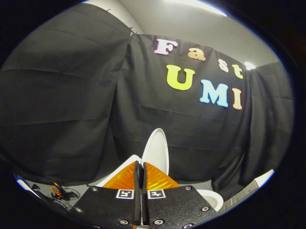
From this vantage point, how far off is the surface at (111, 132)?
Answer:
99.6 centimetres
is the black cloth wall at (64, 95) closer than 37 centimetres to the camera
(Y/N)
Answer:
N
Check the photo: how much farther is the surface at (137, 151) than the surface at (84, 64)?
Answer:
46.9 centimetres
